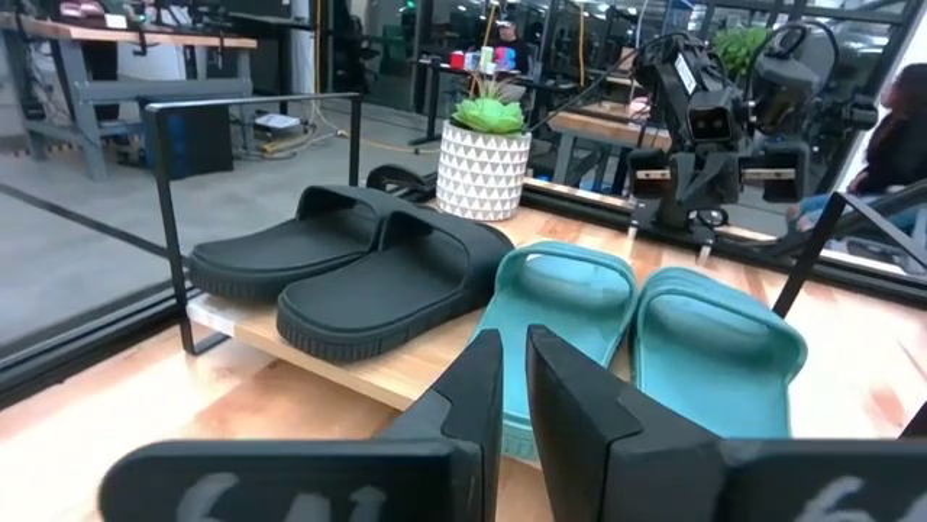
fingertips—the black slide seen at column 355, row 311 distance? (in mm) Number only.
205
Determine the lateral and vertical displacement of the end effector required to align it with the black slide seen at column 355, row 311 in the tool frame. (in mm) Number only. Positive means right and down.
-82, 73
